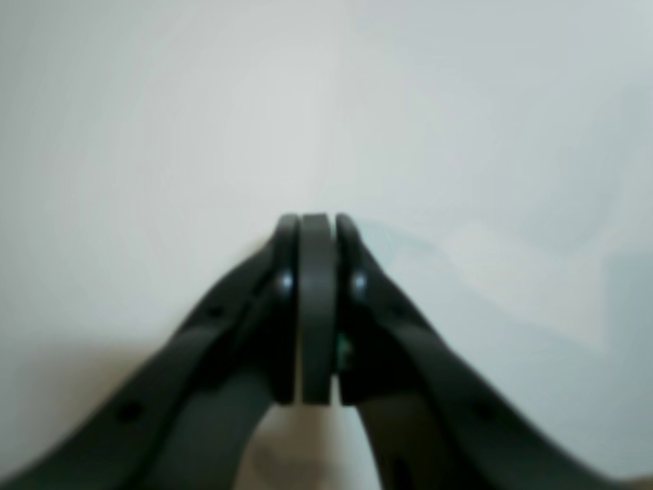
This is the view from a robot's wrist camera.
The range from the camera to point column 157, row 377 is 68 mm.
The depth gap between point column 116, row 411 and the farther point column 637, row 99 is 54 mm.
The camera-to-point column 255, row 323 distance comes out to 86 mm.
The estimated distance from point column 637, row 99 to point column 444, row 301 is 71 mm.
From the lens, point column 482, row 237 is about 132 mm away.
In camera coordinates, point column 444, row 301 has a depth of 138 mm.
